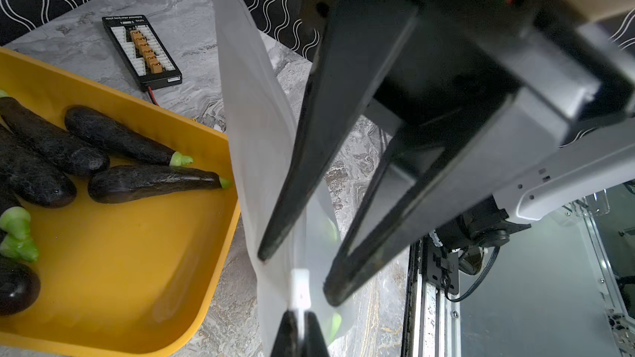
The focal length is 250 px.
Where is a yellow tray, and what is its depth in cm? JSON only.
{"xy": [129, 266], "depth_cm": 29.7}
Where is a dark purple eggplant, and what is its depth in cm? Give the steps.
Location: (124, 183)
Opposite edges: (156, 165), (160, 194)
Size in the image = sqrt((160 - 156)**2 + (194 - 165)**2) = 29 px
True size ~ 3.5 cm
Depth = focal length * true size / size in the image = 250 * 3.5 / 29 = 30.2 cm
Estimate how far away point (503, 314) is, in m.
0.465
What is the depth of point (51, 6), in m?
0.411
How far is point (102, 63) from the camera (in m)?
0.398
